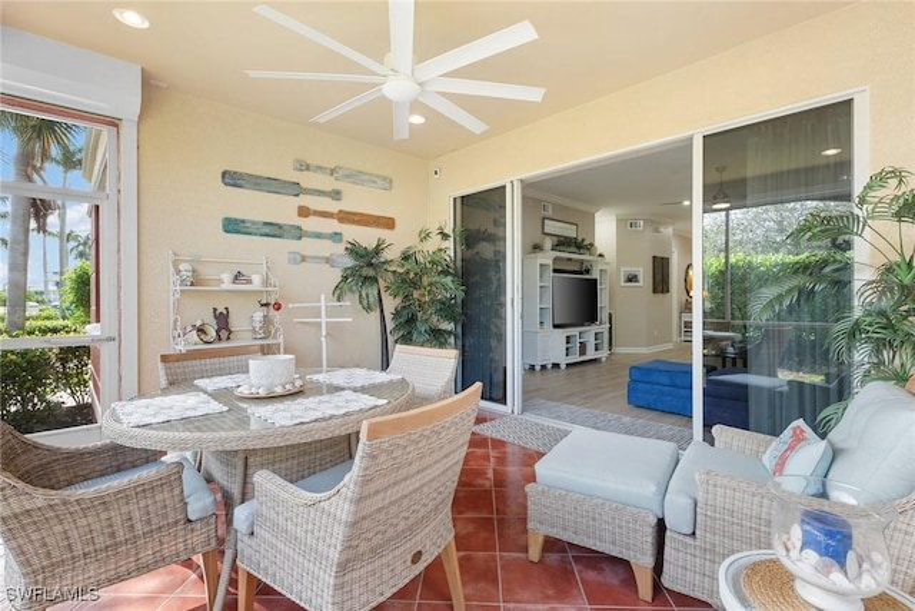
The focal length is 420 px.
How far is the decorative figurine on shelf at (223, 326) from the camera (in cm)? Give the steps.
Endpoints: (216, 307), (220, 341)
Real size ~ 28.9 cm
Size in pixels = sqrt((220 - 216)**2 + (341 - 307)**2) = 34 px
Distance from the camera = focal length * real size / size in pixels = 420 * 28.9 / 34 = 357.0 cm
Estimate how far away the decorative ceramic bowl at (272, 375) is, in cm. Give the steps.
Endpoints: (248, 373), (295, 373)
Real size ~ 20.4 cm
Size in pixels = 295 - 248 = 47 px
Distance from the camera = focal length * real size / size in pixels = 420 * 20.4 / 47 = 182.3 cm
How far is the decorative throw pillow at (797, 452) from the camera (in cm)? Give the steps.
Endpoints: (762, 455), (833, 455)
Real size ~ 25.2 cm
Size in pixels = 833 - 762 = 71 px
Distance from the camera = focal length * real size / size in pixels = 420 * 25.2 / 71 = 149.1 cm
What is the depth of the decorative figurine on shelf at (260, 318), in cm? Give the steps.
Endpoints: (260, 301), (260, 339)
Real size ~ 33.1 cm
Size in pixels = 339 - 301 = 38 px
Distance from the camera = focal length * real size / size in pixels = 420 * 33.1 / 38 = 365.8 cm
